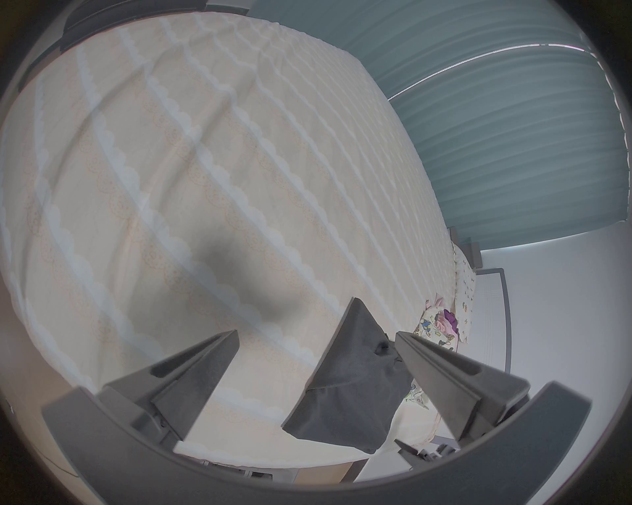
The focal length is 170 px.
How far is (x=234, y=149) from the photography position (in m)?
0.158

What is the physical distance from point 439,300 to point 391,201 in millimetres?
503

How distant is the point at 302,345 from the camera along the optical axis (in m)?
0.180

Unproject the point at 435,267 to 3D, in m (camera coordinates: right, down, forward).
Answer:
(0.528, 0.066, 0.654)

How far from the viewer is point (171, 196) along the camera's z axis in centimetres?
11.5

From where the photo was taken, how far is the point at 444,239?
0.953m

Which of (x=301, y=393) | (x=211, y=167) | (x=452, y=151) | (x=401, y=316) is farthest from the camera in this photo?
(x=452, y=151)

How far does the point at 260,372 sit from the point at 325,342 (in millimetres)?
90

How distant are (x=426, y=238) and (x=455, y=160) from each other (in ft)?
3.494

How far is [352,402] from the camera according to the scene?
0.194 m

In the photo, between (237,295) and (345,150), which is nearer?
(237,295)

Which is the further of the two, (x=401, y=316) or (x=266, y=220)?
(x=401, y=316)

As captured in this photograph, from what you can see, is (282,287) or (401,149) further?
(401,149)

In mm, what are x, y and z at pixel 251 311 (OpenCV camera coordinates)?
(-59, 55, 151)

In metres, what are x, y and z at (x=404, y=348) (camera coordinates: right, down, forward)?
(0.049, 0.052, 0.080)

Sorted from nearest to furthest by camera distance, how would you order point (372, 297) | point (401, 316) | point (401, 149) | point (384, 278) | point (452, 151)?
point (372, 297)
point (384, 278)
point (401, 316)
point (401, 149)
point (452, 151)

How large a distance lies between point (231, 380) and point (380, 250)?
1.027ft

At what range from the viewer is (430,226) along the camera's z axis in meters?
0.706

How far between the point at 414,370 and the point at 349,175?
30.1 cm

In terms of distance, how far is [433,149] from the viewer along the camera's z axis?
3.504ft

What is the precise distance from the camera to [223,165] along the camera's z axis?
14.9 centimetres

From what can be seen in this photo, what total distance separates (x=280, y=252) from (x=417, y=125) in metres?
1.531

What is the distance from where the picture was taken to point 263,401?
0.136 metres
